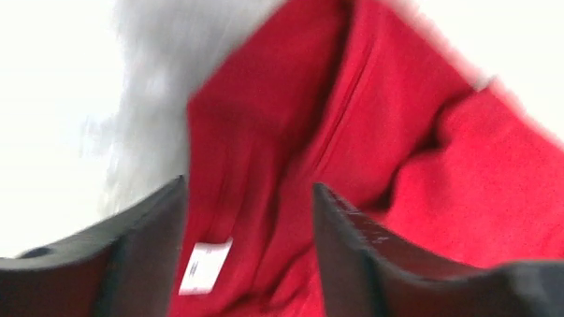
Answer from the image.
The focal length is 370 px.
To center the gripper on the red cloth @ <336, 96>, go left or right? right
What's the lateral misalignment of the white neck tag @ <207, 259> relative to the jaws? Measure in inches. left by 0.9 in
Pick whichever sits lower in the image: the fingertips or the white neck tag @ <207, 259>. the white neck tag @ <207, 259>
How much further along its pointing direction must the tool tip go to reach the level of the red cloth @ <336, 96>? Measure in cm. 3.0 cm
